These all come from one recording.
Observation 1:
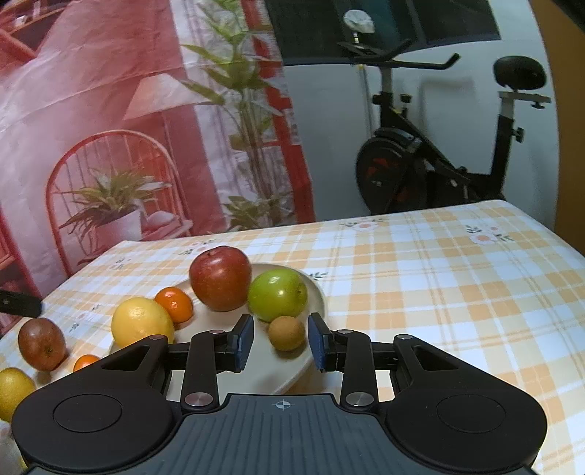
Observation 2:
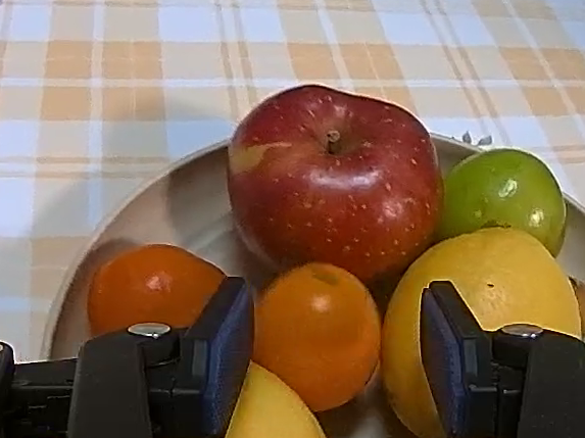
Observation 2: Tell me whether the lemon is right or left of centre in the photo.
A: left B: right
B
